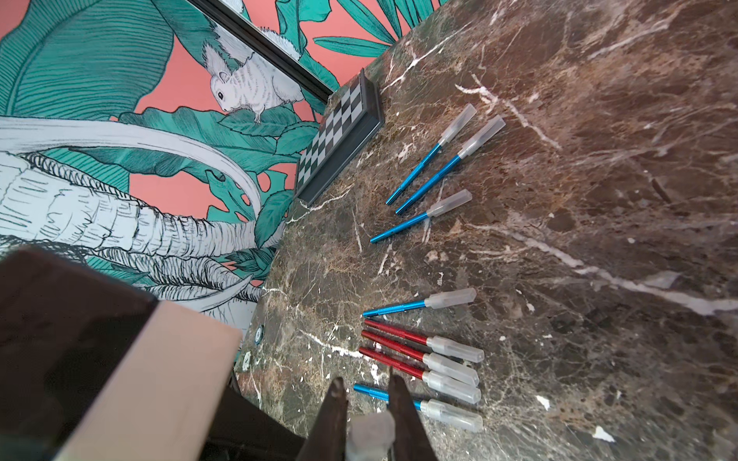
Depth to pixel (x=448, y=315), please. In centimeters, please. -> ~23.4 cm
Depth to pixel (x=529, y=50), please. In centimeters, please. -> ~26.4 cm
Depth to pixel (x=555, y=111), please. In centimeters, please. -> ~22.2 cm
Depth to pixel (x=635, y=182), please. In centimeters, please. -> ~16.6 cm
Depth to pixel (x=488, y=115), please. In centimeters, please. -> ~27.6 cm
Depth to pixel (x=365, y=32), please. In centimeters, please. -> ~55.2 cm
